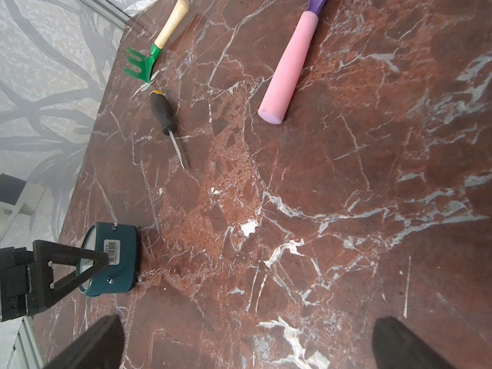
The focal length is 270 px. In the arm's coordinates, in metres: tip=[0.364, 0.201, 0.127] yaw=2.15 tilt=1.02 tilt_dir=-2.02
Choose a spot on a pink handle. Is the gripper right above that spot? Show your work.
Pink handle: pixel (289, 67)
Where the gripper would land: (361, 307)
Error right in the image ≈ -0.031 m
Error up in the image ≈ 0.190 m
Image right, in the arm's axes = (cos(yaw), sin(yaw)) = (cos(2.15), sin(2.15)) = (-0.547, 0.837)
Image up, in the arm's axes = (-sin(yaw), cos(yaw)) = (-0.837, -0.547)
Move = error right × image right + error up × image up = -0.031 × (-0.547, 0.837) + 0.190 × (-0.837, -0.547) = (-0.142, -0.130) m
Target = tip + move = (0.364, 0.201) + (-0.142, -0.130) = (0.222, 0.071) m
Length of the move = √((-0.142)² + (-0.130)²) = 0.193 m
Lined up (within 0.02 m)? 0.193 ≥ 0.02, so no
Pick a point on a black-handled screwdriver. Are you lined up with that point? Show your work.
Black-handled screwdriver: pixel (162, 113)
Where the gripper would land: (361, 307)
Error right in the image ≈ -0.244 m
Error up in the image ≈ 0.230 m
Image right, in the arm's axes = (cos(yaw), sin(yaw)) = (cos(2.15), sin(2.15)) = (-0.547, 0.837)
Image up, in the arm's axes = (-sin(yaw), cos(yaw)) = (-0.837, -0.547)
Move = error right × image right + error up × image up = -0.244 × (-0.547, 0.837) + 0.230 × (-0.837, -0.547) = (-0.059, -0.330) m
Target = tip + move = (0.364, 0.201) + (-0.059, -0.330) = (0.305, -0.129) m
Length of the move = √((-0.059)² + (-0.330)²) = 0.335 m
Lined up (within 0.02 m)? 0.335 ≥ 0.02, so no
